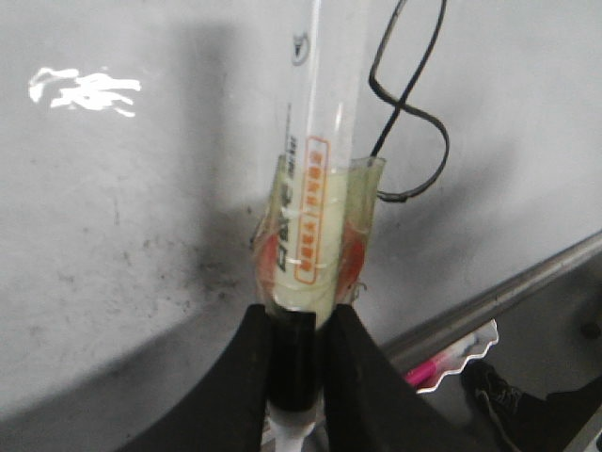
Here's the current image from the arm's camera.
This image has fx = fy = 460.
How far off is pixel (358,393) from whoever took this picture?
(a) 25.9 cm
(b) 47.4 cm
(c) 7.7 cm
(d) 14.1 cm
c
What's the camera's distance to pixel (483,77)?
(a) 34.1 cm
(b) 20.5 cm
b
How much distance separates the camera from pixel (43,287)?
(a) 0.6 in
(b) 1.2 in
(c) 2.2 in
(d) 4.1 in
d
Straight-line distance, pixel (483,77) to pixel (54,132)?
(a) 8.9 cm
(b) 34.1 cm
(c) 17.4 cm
c
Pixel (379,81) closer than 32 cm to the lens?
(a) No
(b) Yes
b
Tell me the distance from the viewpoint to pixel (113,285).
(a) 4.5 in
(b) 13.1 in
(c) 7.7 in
a
